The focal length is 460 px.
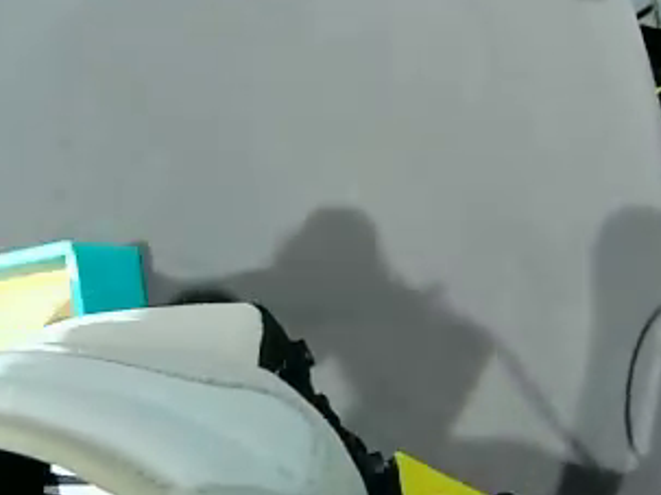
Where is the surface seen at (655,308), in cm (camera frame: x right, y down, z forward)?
(39.1, 6.7, 45.5)

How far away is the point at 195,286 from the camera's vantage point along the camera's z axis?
1.368ft

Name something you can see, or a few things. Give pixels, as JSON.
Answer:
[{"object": "shoe", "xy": [110, 441]}]

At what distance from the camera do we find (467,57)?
17.42 inches

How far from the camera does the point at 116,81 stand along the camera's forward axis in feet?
1.355

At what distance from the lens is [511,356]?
44.0 cm

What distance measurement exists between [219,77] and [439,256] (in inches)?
10.90

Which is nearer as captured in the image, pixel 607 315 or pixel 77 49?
pixel 77 49

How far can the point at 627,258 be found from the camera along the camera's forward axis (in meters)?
0.453

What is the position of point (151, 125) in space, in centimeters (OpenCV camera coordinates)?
(-17.5, -12.0, 41.6)

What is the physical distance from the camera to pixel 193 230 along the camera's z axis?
0.418 metres

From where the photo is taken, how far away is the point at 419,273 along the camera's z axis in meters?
0.434

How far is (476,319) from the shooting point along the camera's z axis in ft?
1.436

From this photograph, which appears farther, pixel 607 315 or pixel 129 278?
pixel 607 315

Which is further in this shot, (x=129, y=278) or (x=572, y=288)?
(x=572, y=288)

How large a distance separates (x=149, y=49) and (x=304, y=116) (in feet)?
0.590

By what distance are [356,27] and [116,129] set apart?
25.8 cm

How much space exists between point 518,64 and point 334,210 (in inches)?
10.19
